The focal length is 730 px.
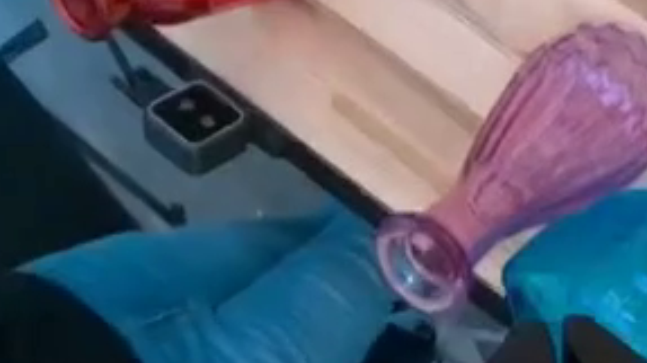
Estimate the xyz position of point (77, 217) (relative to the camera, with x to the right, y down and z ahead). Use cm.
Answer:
(-75.4, 12.0, 252.4)

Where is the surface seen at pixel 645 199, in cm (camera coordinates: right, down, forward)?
(13.6, 0.7, 29.0)

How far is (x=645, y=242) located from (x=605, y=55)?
0.078m

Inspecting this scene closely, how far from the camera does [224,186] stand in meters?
2.129

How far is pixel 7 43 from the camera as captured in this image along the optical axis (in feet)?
8.428

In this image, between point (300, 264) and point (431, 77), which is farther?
point (300, 264)

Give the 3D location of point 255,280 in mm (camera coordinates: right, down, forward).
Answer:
(-86, 136, 1032)

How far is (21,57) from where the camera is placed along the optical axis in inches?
100.15

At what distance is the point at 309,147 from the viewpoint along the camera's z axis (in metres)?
0.463

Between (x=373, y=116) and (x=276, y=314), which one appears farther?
(x=276, y=314)

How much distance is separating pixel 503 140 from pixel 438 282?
72 mm

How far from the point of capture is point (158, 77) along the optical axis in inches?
19.90

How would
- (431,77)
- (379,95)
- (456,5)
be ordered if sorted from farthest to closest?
1. (379,95)
2. (431,77)
3. (456,5)

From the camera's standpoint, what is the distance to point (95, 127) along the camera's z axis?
2.450m

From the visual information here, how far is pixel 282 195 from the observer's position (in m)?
1.961

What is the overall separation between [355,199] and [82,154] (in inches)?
89.76

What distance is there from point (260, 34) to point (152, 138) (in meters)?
0.091

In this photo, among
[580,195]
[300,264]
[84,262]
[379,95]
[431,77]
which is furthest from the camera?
[300,264]

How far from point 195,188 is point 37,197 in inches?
22.71

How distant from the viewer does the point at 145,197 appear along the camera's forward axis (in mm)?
2451

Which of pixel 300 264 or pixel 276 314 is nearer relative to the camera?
pixel 276 314

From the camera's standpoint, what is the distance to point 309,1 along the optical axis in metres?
0.407

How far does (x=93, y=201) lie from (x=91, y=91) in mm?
389
